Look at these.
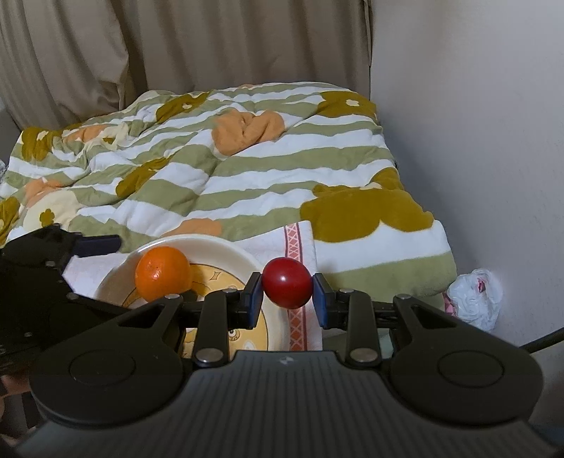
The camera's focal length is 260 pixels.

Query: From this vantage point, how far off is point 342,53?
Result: 105.7cm
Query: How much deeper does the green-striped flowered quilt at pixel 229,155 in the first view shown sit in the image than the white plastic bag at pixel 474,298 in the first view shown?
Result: 26.3cm
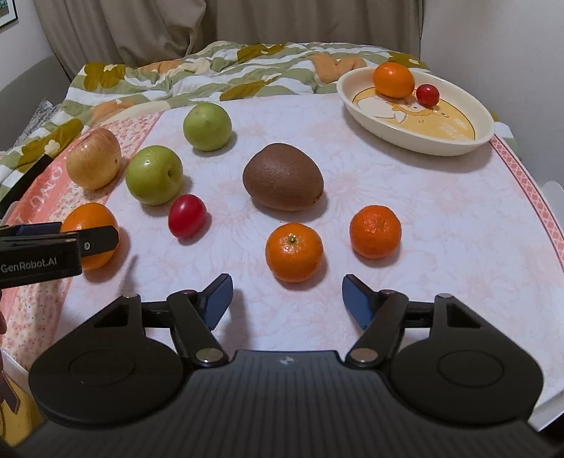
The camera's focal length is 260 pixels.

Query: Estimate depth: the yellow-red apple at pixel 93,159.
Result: 21.8cm
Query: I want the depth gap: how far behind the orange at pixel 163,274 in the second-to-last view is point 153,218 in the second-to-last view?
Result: 32.7cm
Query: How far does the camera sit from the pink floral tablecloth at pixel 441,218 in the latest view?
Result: 18.9cm
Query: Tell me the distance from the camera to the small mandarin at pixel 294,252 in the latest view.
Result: 15.3cm
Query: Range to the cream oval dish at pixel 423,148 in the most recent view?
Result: 21.6cm
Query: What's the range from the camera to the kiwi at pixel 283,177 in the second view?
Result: 18.5cm
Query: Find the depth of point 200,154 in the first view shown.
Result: 65.8cm
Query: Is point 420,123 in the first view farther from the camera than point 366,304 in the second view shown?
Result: yes
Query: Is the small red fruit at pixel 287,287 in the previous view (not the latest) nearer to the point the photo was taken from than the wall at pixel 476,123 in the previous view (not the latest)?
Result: yes
